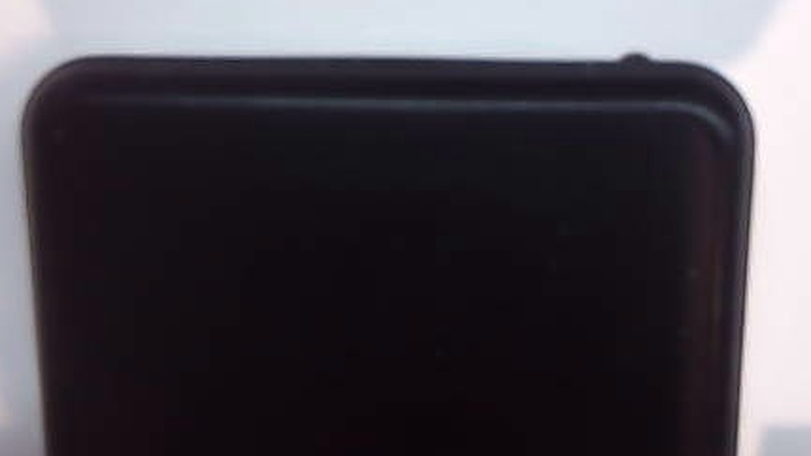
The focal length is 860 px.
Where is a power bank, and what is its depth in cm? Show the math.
Pixel: (387, 338)
Endpoints: (44, 394), (738, 394)
Apparent size = 738 - 44 = 694 px
Actual size ≈ 7.0 cm
Distance from the camera = focal length · actual size / apparent size = 860 · 7.0 / 694 = 8.7 cm
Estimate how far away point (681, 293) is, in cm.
8.3
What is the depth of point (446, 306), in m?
0.08
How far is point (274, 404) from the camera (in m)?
0.08
